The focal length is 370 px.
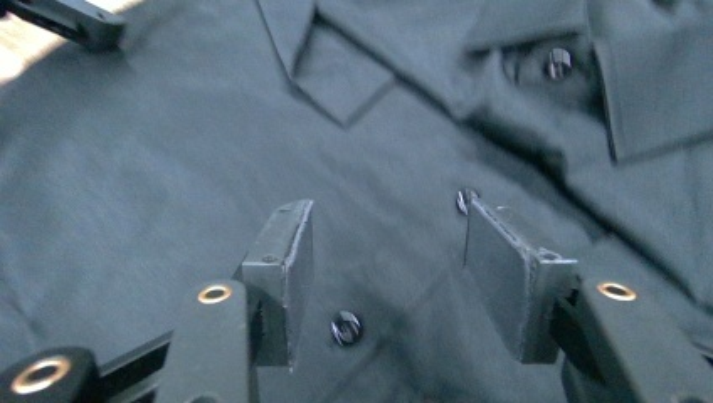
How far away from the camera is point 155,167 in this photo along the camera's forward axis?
17.5 cm

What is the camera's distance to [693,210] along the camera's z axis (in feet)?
0.513

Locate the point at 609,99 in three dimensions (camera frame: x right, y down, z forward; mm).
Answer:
(105, -42, 150)

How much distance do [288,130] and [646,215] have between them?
0.166 meters

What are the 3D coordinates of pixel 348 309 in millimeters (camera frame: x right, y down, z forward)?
(-3, 42, 142)

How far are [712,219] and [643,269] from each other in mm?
41

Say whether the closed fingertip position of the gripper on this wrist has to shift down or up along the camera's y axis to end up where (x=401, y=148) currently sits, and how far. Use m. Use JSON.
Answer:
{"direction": "up", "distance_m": 0.032}

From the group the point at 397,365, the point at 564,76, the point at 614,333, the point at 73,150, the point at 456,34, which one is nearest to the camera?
the point at 614,333

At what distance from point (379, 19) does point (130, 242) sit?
17.3 centimetres

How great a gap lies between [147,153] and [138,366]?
145mm

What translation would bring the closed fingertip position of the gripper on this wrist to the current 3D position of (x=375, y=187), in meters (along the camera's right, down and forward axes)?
(0.000, -0.013, 0.054)

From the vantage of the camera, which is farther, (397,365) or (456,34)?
(456,34)

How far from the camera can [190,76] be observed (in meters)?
0.202

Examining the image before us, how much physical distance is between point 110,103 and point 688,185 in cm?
28.6

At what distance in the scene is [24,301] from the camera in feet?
0.486

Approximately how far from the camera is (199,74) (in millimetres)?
202

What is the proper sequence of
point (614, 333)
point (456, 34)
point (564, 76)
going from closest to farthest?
point (614, 333)
point (564, 76)
point (456, 34)

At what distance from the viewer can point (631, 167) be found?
0.549 feet

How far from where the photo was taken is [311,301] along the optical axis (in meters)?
0.144

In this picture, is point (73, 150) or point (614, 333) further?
point (73, 150)

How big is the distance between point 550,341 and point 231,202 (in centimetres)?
13.6

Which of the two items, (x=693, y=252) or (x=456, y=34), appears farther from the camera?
(x=456, y=34)

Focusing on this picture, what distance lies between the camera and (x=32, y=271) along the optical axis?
0.154m

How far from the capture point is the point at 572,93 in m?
0.162

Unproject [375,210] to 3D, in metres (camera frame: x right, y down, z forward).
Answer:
(0.009, 0.004, 0.161)

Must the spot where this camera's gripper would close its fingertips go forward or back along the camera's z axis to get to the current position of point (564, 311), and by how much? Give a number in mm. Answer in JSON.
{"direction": "back", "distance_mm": 45}

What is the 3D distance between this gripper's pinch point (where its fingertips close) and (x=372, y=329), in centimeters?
5.0
